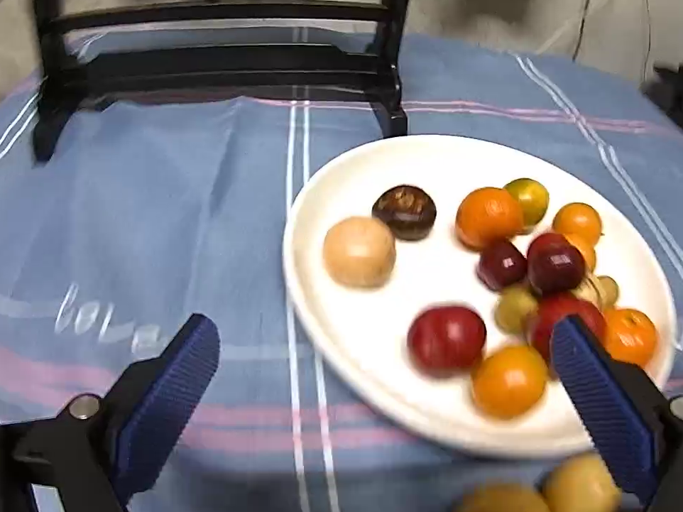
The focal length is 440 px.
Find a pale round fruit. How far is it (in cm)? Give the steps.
Position in the image: (358, 251)
Opposite edges: (321, 253), (395, 253)
Size in the image = 395 - 321 = 74 px
Actual size ≈ 4.2 cm
Depth = focal length * actual size / size in the image = 440 * 4.2 / 74 = 25.0 cm
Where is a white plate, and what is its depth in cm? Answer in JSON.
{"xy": [312, 199], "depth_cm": 27.1}
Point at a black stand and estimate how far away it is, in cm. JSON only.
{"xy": [220, 78], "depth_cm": 39.1}
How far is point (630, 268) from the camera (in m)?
0.28
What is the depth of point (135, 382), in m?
0.08
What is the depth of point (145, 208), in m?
0.28
